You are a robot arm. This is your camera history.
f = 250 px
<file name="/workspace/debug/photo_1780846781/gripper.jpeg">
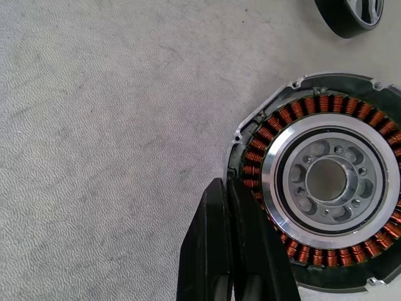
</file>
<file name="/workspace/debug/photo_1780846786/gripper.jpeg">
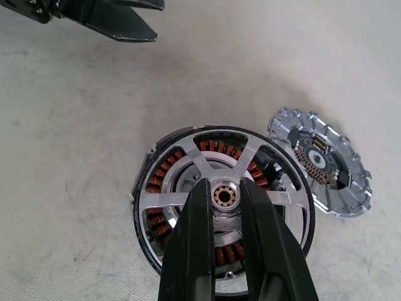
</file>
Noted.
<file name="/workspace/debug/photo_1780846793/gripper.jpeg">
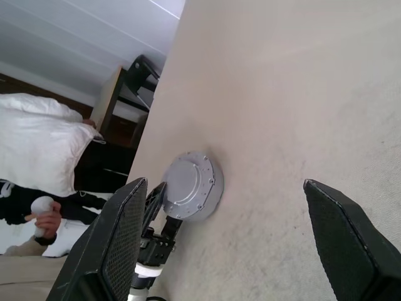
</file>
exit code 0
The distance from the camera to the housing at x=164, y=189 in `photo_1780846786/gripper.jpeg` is 11.2 centimetres.
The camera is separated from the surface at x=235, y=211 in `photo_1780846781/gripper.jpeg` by 7.7 centimetres.
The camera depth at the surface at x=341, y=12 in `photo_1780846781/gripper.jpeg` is 15.5 centimetres.
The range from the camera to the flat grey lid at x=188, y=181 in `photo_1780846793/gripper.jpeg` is 29.4 centimetres.
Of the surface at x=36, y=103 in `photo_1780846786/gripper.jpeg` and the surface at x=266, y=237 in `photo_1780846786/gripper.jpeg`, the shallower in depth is the surface at x=266, y=237 in `photo_1780846786/gripper.jpeg`.
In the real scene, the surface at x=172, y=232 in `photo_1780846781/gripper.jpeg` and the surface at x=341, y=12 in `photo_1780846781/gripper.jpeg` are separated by 16.6 centimetres, point to point.
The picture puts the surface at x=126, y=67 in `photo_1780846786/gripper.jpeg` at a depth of 21.0 centimetres.
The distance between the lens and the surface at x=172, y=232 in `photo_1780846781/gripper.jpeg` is 11.3 centimetres.
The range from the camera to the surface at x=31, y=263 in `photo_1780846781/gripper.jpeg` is 9.3 centimetres.
